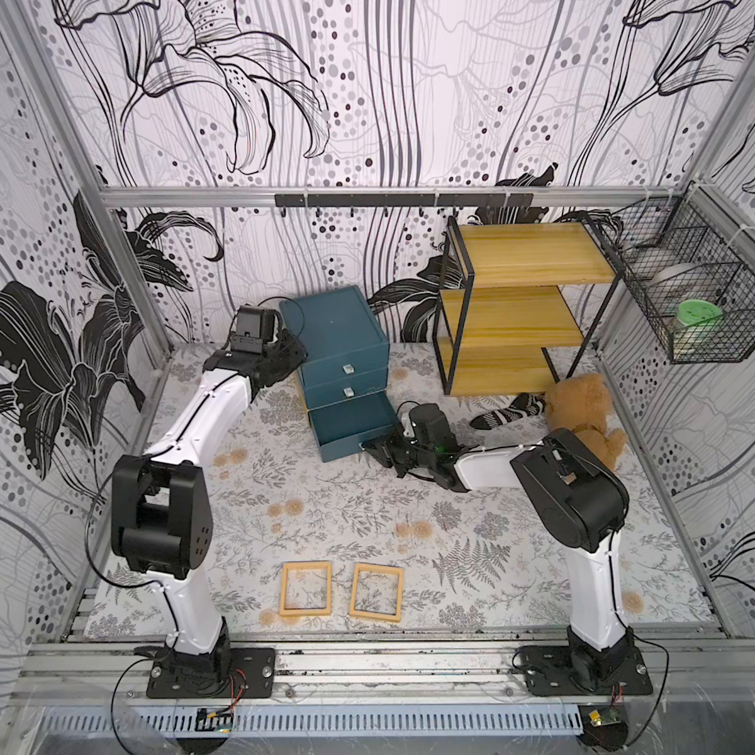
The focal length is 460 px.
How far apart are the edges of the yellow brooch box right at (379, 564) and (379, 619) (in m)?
0.091
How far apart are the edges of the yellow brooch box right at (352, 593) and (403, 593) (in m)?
0.093
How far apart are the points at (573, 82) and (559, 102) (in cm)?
3.5
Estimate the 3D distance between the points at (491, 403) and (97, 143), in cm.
98.4
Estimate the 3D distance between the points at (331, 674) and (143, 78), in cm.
105.6
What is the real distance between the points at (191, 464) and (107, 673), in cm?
53.7
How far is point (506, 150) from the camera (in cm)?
89.0
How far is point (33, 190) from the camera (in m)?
0.771
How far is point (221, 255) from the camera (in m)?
1.066
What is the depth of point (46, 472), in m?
0.820
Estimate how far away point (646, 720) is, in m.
0.699
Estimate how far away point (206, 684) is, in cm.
69.1
